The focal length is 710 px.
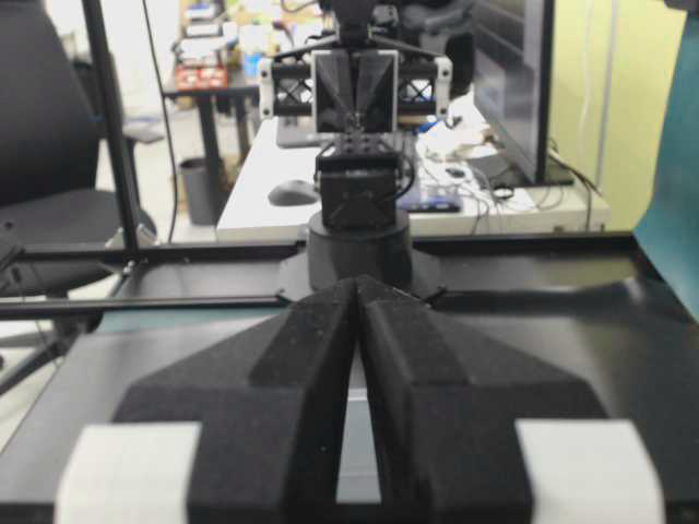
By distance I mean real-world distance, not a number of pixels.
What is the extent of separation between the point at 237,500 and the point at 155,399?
19 mm

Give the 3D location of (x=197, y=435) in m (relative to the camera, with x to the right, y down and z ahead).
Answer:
(-0.016, 0.018, 0.078)

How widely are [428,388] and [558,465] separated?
0.062 feet

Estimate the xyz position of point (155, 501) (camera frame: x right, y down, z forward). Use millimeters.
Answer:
(-18, 22, 69)

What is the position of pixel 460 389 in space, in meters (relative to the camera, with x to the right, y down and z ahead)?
(0.014, 0.014, 0.085)

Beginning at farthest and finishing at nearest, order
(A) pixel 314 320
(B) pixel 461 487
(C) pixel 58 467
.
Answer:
1. (C) pixel 58 467
2. (A) pixel 314 320
3. (B) pixel 461 487

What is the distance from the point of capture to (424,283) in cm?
73.6

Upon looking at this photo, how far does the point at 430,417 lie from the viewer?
80mm

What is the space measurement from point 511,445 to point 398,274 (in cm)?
62.6

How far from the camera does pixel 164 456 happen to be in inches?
2.88

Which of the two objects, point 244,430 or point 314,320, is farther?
point 314,320

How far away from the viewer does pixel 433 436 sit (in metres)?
0.08

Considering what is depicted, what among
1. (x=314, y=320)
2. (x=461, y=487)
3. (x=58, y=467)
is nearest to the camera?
(x=461, y=487)

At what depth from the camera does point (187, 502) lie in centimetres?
6.9

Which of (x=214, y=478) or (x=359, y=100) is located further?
(x=359, y=100)

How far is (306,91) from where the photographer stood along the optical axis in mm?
563

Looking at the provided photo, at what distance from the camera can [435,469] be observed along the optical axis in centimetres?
7.3

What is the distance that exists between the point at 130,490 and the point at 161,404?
0.01m

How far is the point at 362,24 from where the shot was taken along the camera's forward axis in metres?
0.53

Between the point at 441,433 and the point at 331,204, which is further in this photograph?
the point at 331,204

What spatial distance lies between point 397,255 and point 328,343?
58.8cm

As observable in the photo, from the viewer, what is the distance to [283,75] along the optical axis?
55.1 cm
